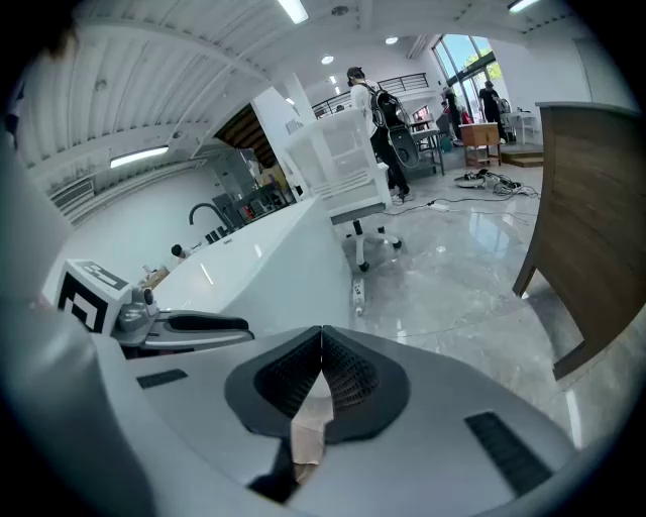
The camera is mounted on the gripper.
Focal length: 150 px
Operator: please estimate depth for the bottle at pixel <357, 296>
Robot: 0.76 meters
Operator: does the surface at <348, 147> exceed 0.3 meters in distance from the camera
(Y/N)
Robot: Y
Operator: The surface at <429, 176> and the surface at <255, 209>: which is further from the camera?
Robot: the surface at <255, 209>
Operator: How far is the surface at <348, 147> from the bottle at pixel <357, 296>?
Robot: 0.74 meters
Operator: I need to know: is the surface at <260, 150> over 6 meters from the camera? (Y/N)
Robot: N
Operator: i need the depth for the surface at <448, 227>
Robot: 0.96 meters
